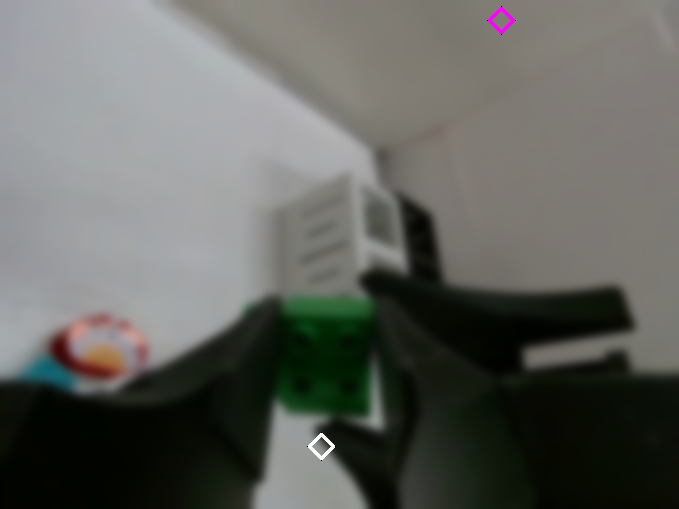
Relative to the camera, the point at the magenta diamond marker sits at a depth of 63.7 centimeters.
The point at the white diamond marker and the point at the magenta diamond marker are 67.4 centimeters apart.
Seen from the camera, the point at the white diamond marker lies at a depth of 51.6 centimeters.
